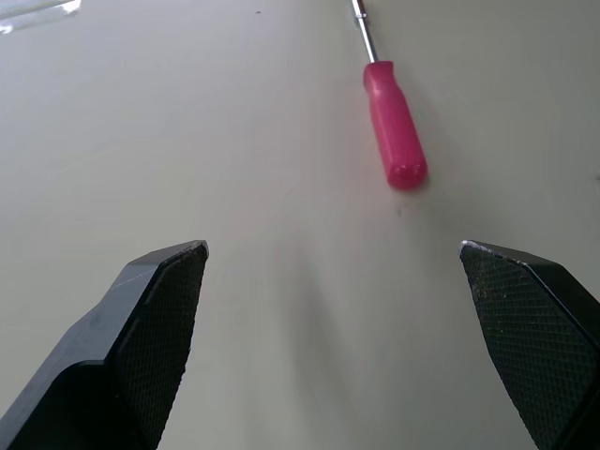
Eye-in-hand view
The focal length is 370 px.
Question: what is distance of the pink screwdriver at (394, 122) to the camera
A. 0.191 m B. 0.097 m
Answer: A.

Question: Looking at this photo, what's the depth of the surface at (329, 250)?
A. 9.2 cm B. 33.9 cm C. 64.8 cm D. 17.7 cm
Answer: D.

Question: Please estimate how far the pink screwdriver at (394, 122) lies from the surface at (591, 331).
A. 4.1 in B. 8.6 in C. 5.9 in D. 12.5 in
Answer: C.

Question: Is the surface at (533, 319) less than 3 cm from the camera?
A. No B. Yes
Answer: A.

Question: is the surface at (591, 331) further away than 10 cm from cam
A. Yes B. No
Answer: B.

